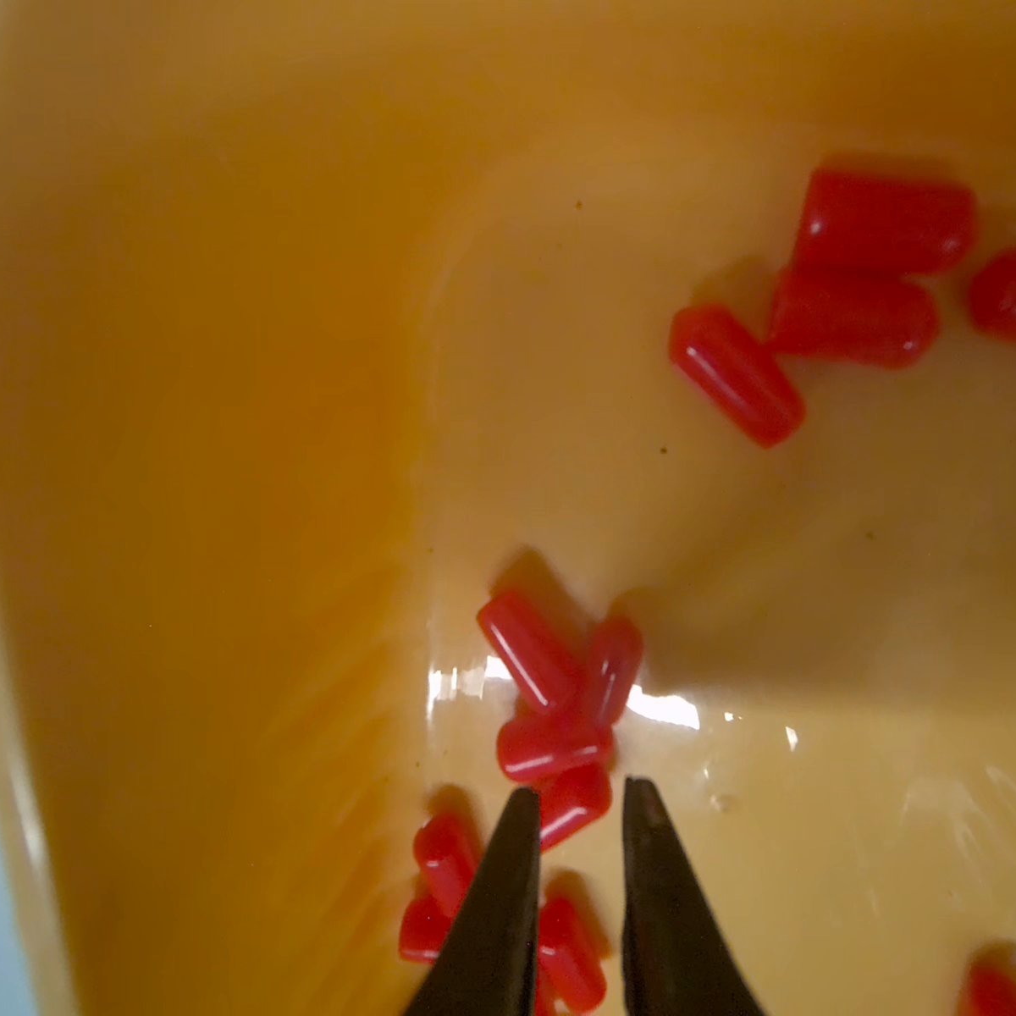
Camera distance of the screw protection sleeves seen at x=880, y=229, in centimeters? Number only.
8.1

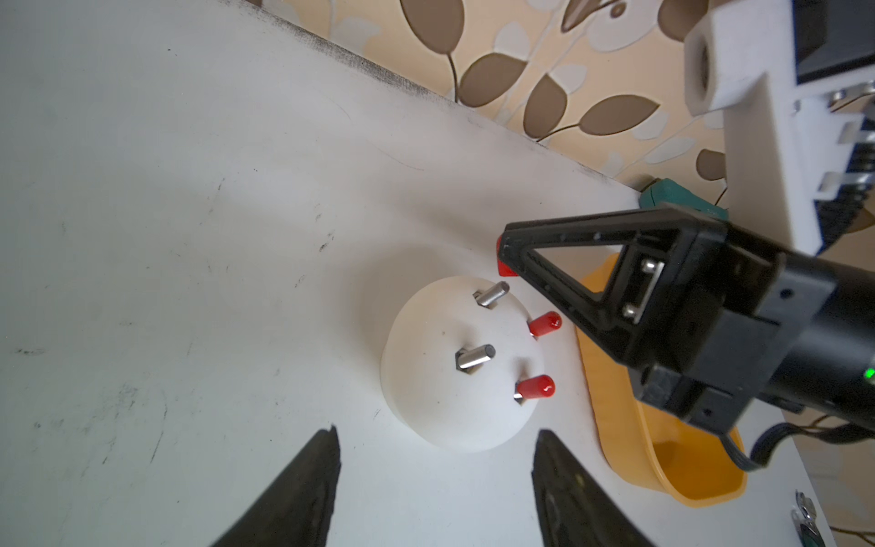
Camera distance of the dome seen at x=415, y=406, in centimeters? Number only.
18.4

